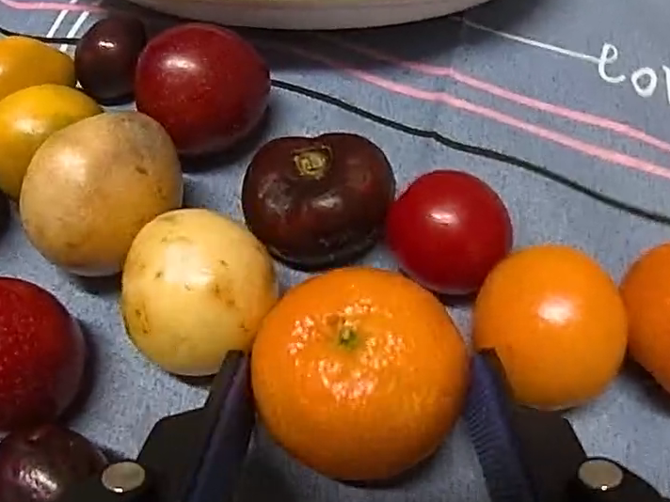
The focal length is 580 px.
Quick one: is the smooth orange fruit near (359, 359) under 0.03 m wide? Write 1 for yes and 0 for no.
0

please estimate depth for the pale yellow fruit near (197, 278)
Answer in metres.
0.116 m

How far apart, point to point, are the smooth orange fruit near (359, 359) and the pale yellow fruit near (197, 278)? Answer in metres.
0.038 m

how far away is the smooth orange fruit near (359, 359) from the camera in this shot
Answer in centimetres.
10.4 cm

